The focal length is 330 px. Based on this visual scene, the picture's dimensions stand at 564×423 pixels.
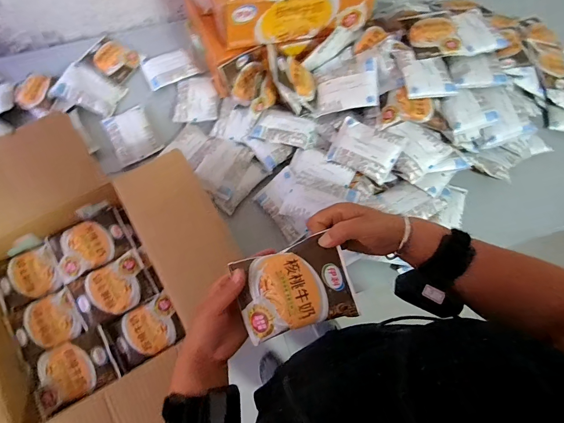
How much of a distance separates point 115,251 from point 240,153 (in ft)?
1.042

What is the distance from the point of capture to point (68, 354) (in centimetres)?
53.9

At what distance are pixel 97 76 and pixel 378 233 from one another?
0.757 metres

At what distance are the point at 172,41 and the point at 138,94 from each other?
0.279 meters

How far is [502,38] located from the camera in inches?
28.39

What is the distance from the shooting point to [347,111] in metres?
0.729

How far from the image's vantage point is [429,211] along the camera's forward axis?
66.7 cm

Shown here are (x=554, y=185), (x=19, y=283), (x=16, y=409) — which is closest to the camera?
(x=16, y=409)

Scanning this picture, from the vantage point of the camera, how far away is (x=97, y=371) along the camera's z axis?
539 millimetres

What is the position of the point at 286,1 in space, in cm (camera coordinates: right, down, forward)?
(0.7, -39.0, 64.2)

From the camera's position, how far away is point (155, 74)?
0.799 meters

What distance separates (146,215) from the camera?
1.789 ft

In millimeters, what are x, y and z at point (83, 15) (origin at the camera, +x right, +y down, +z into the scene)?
(-468, -461, 789)

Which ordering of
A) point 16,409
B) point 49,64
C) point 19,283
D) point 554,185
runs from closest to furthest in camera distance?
point 16,409 < point 19,283 < point 49,64 < point 554,185

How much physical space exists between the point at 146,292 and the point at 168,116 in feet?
1.395

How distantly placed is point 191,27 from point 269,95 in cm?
26.4

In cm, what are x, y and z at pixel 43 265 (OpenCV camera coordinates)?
(-43.7, 10.0, 58.9)

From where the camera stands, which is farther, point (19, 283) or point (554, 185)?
point (554, 185)

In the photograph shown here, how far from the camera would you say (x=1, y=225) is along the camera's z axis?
1.806 feet

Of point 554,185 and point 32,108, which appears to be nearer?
point 32,108

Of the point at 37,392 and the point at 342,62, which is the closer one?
the point at 37,392

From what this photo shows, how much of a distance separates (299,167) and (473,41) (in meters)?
0.426

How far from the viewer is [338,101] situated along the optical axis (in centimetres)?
71.2
